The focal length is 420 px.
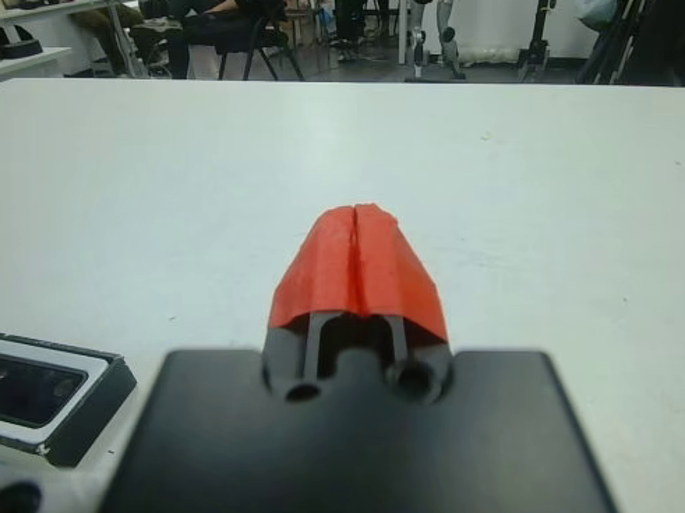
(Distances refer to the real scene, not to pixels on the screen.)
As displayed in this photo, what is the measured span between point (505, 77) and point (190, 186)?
2774mm

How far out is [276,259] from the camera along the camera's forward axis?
0.913ft

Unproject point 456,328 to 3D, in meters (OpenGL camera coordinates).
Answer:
(0.060, -0.038, -0.218)

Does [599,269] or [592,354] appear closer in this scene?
[592,354]

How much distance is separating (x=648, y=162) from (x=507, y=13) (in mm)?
2744

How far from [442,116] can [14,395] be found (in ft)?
1.533

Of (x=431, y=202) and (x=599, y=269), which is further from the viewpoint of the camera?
(x=431, y=202)

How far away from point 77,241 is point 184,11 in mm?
2509

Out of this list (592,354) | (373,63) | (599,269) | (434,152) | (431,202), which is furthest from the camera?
(373,63)

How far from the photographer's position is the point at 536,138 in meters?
0.417

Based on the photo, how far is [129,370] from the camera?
19.7 centimetres

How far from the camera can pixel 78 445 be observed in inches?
6.84

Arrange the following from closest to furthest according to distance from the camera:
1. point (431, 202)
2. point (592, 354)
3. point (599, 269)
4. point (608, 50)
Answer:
1. point (592, 354)
2. point (599, 269)
3. point (431, 202)
4. point (608, 50)

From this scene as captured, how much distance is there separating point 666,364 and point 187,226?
0.310 metres

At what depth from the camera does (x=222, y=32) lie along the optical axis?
2249mm

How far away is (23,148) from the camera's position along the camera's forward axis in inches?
19.50

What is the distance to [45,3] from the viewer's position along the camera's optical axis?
2.116m

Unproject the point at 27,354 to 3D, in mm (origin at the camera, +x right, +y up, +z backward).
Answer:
(-149, -47, -200)

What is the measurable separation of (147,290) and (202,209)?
0.101m

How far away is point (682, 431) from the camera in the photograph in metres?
0.163

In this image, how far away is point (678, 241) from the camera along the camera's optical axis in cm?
26.5

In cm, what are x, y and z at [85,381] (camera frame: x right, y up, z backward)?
(-11.1, -5.4, -18.3)

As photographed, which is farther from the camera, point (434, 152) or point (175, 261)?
point (434, 152)
